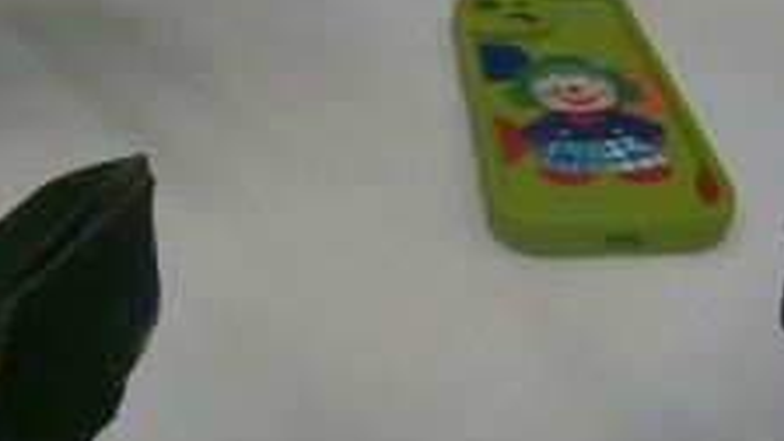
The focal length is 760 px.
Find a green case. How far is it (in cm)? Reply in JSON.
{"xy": [600, 166], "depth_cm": 24.5}
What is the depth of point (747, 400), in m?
0.189
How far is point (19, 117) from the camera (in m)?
0.293
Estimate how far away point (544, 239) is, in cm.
22.7
